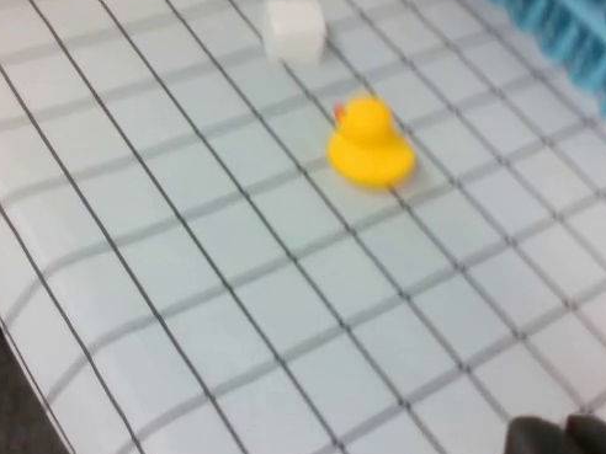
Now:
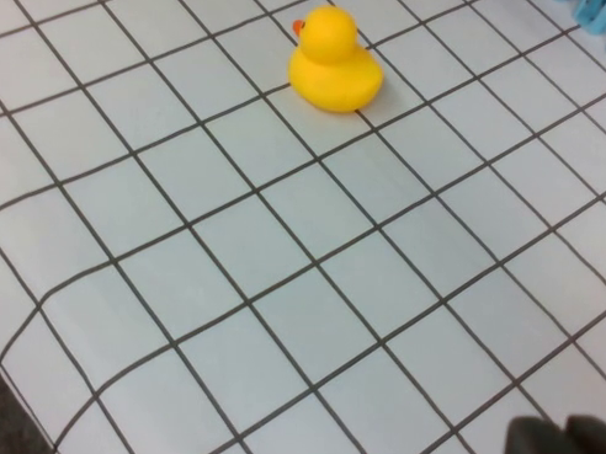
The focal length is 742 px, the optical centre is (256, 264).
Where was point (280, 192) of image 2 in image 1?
[315, 261]
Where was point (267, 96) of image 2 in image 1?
[308, 173]
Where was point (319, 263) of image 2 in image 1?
[350, 329]
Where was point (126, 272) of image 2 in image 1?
[170, 329]
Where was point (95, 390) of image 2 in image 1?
[136, 437]
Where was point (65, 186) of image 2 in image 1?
[120, 249]
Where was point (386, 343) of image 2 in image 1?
[410, 408]
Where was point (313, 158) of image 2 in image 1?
[348, 231]
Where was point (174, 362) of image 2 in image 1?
[211, 415]
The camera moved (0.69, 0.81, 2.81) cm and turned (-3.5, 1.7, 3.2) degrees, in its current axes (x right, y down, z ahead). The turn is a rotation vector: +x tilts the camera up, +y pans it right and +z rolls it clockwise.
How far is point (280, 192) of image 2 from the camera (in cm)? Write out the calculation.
In image 1: (315, 261)
Lens distortion: small
With the camera's turn undone = (315, 261) rotated by (3.5, -1.7, -3.2) degrees = (291, 213)
Shift in y = 213 − 192 = 21 px
Pixels from centre = 213 − 264 = -51 px
Depth = (focal length × move down − pixels from centre × move ahead) / shift = (742 × 0.81 − (-51) × 2.81) / 21 = (601.02 − (-143.31)) / 21 = 744.33 / 21 = 35.4 cm
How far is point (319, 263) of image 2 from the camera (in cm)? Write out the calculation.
In image 1: (350, 329)
Lens distortion: small
With the camera's turn undone = (350, 329) rotated by (3.5, -1.7, -3.2) degrees = (330, 279)
Shift in y = 279 − 263 = 16 px
Pixels from centre = 279 − 264 = 15 px
Depth = (focal length × move down − pixels from centre × move ahead) / shift = (742 × 0.81 − 15 × 2.81) / 16 = (601.02 − 42.15) / 16 = 558.87 / 16 = 34.9 cm
